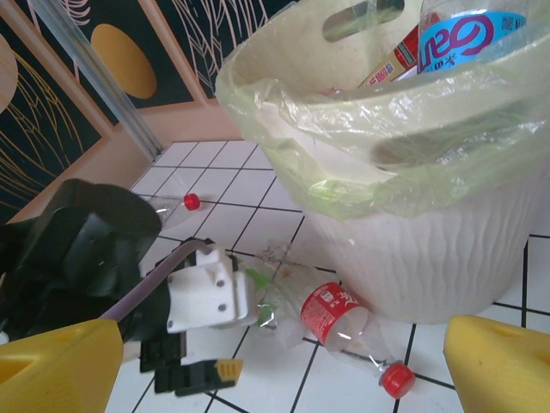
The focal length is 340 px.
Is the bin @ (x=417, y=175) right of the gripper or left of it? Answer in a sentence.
To reach the bin @ (x=417, y=175), the hand has to go right.

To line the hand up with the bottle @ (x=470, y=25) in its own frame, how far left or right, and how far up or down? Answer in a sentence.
In the gripper's frame, pointing the fingers straight at the bottle @ (x=470, y=25) calls for a shift of 12.9 centimetres to the right and 8.3 centimetres up.

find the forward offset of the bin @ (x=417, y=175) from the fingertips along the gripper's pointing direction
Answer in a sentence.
The along-axis distance from the fingertips to the bin @ (x=417, y=175) works out to 10.5 centimetres.

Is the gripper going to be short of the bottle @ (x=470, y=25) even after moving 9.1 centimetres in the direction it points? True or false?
True

